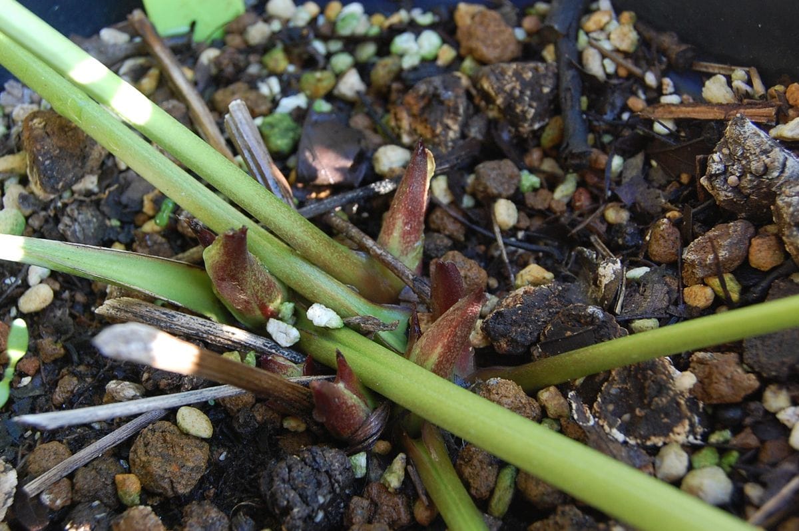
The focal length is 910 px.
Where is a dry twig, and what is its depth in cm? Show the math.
Pixel: (180, 83)
Edges: (134, 11), (232, 160)
Span in the image = √((232 - 134)² + (160 - 11)²) = 178 px
Real span ≈ 5.2 cm
Depth = focal length × real span / span in the image = 910 × 5.2 / 178 = 26.6 cm
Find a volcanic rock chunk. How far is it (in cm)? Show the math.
Pixel: (647, 406)
Edges: (600, 391), (700, 426)
Span in the image = √((700 - 600)² + (426 - 391)²) = 106 px
Real span ≈ 2.3 cm
Depth = focal length × real span / span in the image = 910 × 2.3 / 106 = 19.7 cm
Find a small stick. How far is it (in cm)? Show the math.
Pixel: (134, 406)
Edges: (16, 422), (331, 374)
Span in the image = √((331 - 16)² + (422 - 374)²) = 319 px
Real span ≈ 6.1 cm
Depth = focal length × real span / span in the image = 910 × 6.1 / 319 = 17.4 cm
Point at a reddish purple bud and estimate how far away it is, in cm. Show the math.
Pixel: (409, 211)
Edges: (399, 260), (422, 144)
Span in the image = √((422 - 399)² + (260 - 144)²) = 118 px
Real span ≈ 2.9 cm
Depth = focal length × real span / span in the image = 910 × 2.9 / 118 = 22.4 cm
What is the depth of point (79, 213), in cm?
24.6
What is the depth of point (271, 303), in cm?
21.4
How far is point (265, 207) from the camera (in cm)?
21.4
